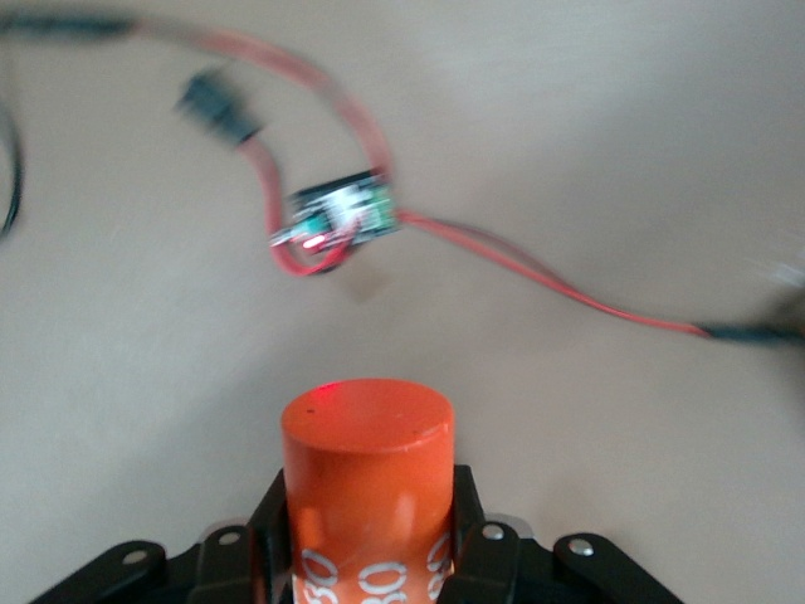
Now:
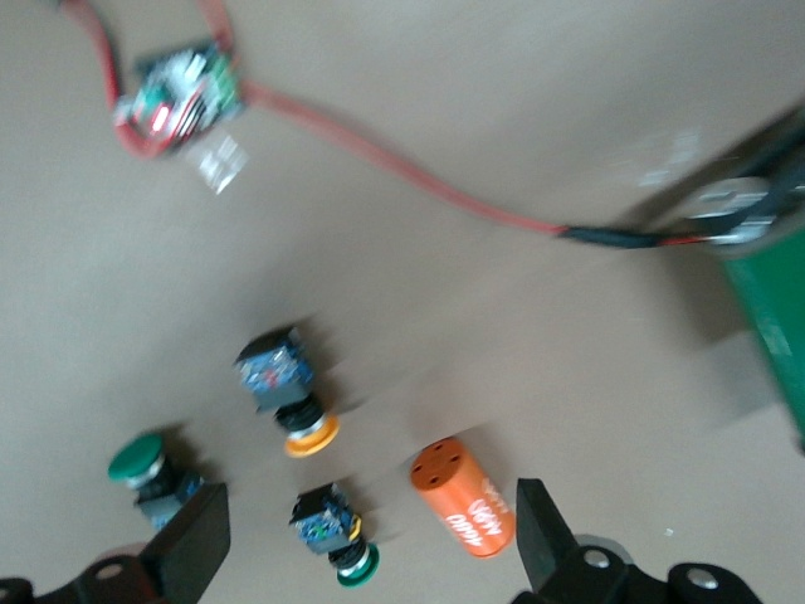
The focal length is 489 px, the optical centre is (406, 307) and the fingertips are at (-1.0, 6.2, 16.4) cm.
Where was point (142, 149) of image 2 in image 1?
[296, 269]
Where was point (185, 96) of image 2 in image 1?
[344, 224]
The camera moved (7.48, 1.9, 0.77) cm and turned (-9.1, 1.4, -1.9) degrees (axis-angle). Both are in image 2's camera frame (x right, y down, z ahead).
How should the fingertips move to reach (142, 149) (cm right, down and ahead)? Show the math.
Same point in image 1: (296, 269)
Lens distortion: small
Without the rotation = (296, 269) rotated by (9.1, -1.4, 1.9) degrees = (283, 185)
Disparity in x = 283 − 142 = 141 px
Pixels from centre = 283 − 406 = -123 px
Depth = (focal length × move right − pixels from centre × move ahead) / disparity = (489 × 7.48 − (-123) × 0.77) / 141 = (3657.72 − (-94.71)) / 141 = 3752.43 / 141 = 26.6 cm
Right of the camera ≈ -14.5 cm
Down from the camera ≈ -8.7 cm
From the fingertips = (right, down, depth) − fingertips = (-14.5, -8.7, 26.6) − (-1.0, 6.2, 16.4) = (-13.5, -14.9, 10.2) cm
Is that point where the fingertips would close? no
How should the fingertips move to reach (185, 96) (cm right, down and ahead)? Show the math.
Same point in image 1: (344, 224)
Lens distortion: small
Without the rotation = (344, 224) rotated by (9.1, -1.4, 1.9) degrees = (333, 138)
Disparity in x = 333 − 185 = 148 px
Pixels from centre = 333 − 406 = -73 px
Depth = (focal length × move right − pixels from centre × move ahead) / disparity = (489 × 7.48 − (-73) × 0.77) / 148 = (3657.72 − (-56.21)) / 148 = 3713.93 / 148 = 25.1 cm
Right of the camera ≈ -11.5 cm
Down from the camera ≈ -11.0 cm
From the fingertips = (right, down, depth) − fingertips = (-11.5, -11.0, 25.1) − (-1.0, 6.2, 16.4) = (-10.5, -17.2, 8.7) cm
Is that point where the fingertips would close? no
